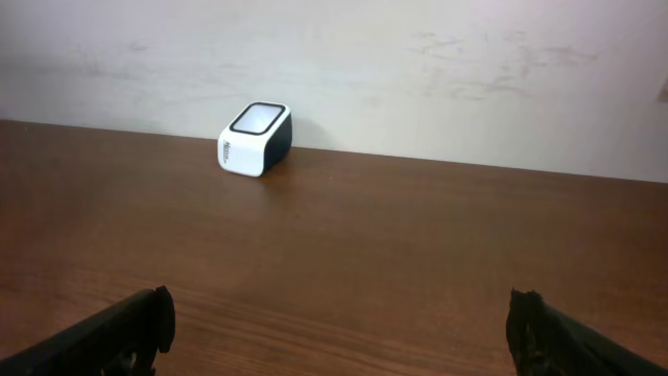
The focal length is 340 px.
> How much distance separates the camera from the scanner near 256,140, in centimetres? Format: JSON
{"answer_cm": 52.8}
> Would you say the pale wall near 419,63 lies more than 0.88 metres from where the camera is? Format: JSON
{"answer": false}
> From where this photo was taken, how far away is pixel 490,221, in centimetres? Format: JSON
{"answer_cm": 43.9}
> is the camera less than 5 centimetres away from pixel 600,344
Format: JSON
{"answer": false}
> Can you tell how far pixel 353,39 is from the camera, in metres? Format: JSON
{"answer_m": 0.550}
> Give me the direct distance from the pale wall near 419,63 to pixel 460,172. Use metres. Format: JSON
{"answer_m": 0.192}
